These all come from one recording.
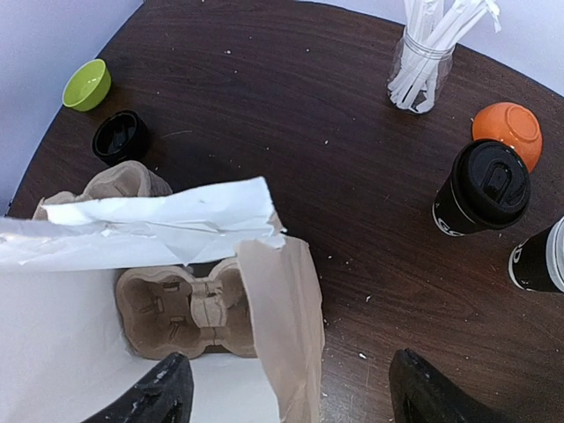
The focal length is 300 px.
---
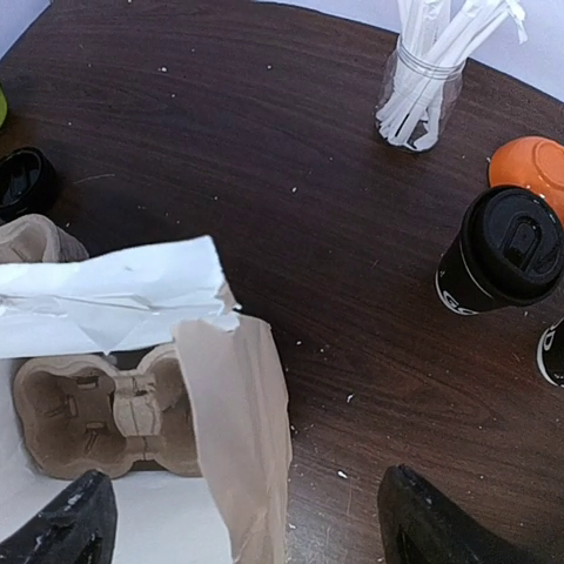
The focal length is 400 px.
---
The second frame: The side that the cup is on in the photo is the right.
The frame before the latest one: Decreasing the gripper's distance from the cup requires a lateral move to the right.
